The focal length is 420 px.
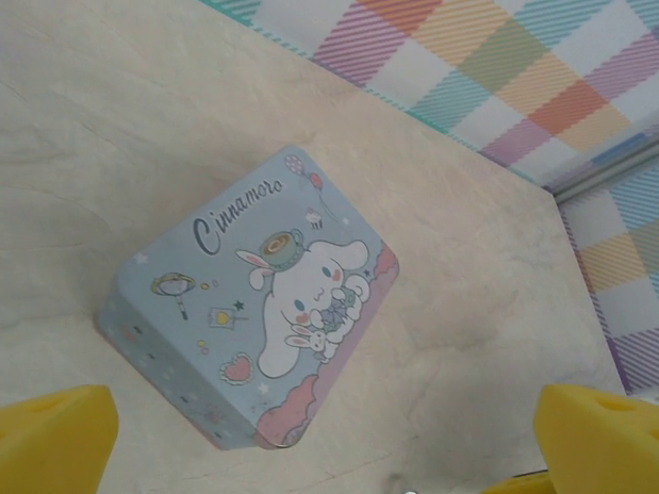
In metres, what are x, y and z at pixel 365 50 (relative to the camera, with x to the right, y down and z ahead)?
(0.046, -0.249, 0.530)

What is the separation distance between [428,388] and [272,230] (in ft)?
0.774

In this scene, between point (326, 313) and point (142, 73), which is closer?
point (326, 313)

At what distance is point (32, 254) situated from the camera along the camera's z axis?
24.6 centimetres

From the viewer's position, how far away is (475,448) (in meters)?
0.401

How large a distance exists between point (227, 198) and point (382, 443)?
0.768 ft

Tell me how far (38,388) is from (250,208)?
0.503 feet

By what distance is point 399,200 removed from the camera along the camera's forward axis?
19.63 inches

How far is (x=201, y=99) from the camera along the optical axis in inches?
14.91

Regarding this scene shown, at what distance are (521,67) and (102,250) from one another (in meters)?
0.573

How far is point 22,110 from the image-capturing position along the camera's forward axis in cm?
27.8

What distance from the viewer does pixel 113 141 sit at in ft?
1.014

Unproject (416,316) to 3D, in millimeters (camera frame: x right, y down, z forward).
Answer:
(89, 71, 430)

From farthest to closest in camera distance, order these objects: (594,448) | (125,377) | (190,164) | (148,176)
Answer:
1. (190,164)
2. (148,176)
3. (125,377)
4. (594,448)

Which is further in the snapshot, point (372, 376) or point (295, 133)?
point (295, 133)

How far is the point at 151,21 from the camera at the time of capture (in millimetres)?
382

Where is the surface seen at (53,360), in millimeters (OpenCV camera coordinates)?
(-156, 64, 231)

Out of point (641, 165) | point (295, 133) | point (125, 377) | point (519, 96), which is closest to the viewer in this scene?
point (125, 377)

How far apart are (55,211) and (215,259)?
0.121 metres

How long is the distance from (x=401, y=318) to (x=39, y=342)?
0.300m

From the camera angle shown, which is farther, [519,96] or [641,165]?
[641,165]

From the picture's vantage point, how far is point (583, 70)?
59.4 cm

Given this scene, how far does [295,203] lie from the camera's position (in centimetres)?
28.6
